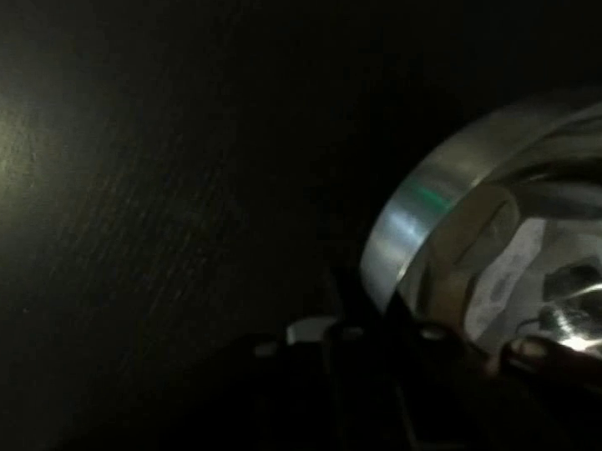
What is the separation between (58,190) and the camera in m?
0.305

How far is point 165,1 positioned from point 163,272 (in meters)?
0.134

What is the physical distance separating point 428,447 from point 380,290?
0.060 meters

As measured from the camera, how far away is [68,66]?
28.7cm

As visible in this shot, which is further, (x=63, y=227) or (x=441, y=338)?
(x=63, y=227)

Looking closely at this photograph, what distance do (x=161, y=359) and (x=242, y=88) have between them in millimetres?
154

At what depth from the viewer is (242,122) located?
11.70 inches

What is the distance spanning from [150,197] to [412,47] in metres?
0.144

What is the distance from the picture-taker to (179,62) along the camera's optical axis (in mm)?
288

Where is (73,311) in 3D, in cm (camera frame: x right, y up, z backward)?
(-12.5, -4.7, -32.4)

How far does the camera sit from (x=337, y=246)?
12.46 inches

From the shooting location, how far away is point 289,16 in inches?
11.20

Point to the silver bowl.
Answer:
(579, 238)

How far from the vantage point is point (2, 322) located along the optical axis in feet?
1.068

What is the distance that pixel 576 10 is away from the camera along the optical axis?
0.953ft

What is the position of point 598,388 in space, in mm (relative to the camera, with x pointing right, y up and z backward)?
(53, -29, -114)

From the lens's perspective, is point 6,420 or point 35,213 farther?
point 6,420
